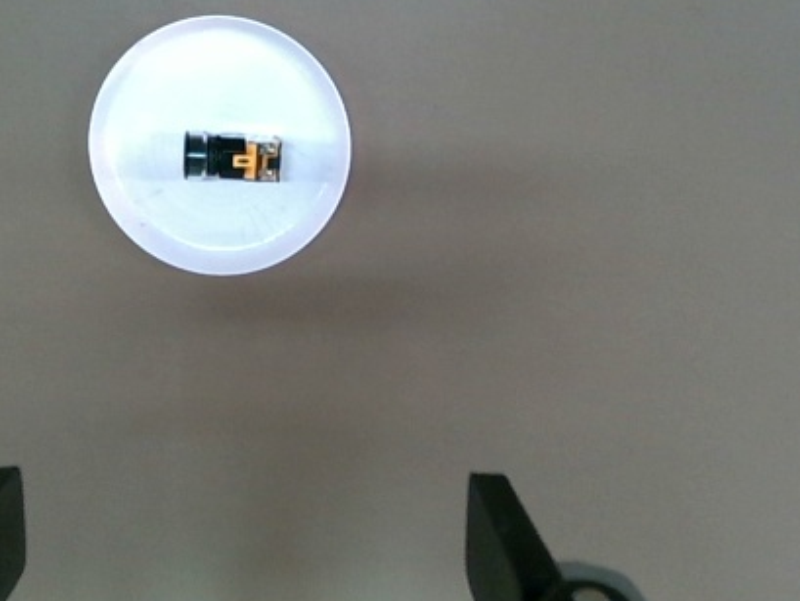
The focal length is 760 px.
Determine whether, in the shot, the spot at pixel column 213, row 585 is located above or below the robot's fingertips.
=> Below
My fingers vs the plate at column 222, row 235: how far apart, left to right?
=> Left 4.6 centimetres
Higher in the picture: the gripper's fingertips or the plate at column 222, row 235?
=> The plate at column 222, row 235
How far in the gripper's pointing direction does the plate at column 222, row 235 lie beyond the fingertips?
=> 40.9 centimetres
